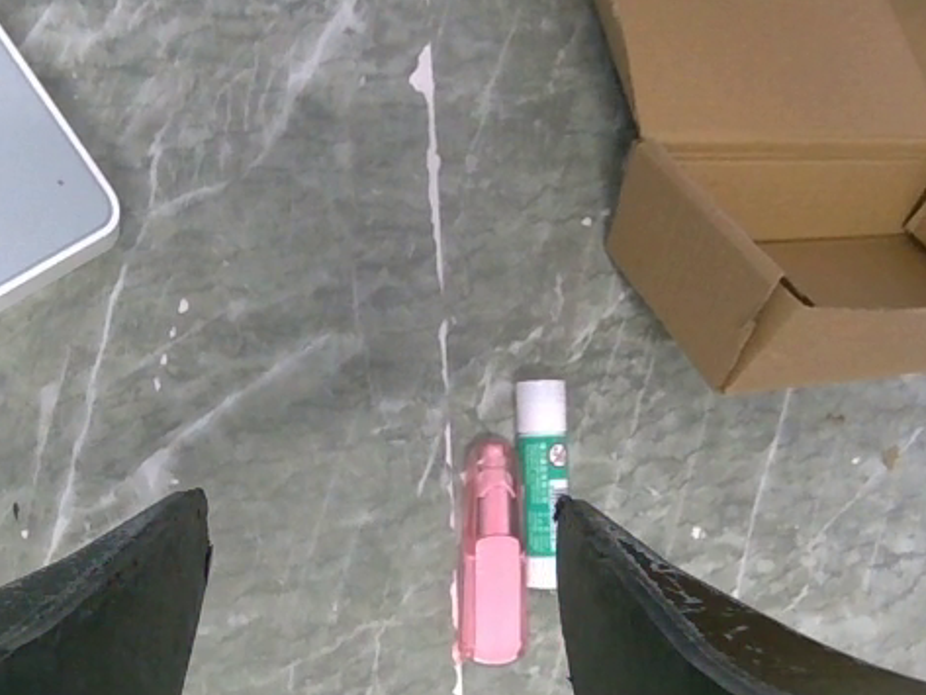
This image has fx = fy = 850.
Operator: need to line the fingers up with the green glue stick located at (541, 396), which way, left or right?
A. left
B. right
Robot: B
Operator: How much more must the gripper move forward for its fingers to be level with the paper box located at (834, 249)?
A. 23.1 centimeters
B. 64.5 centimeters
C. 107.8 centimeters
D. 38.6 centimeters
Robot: A
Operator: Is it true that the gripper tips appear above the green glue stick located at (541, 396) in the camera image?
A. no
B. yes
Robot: A
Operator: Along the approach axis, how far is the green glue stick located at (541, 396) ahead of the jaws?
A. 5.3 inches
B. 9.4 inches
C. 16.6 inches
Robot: A
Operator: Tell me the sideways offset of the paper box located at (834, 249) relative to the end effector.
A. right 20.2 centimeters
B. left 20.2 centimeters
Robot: A
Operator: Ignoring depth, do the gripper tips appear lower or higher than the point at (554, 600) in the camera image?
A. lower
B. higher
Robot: B
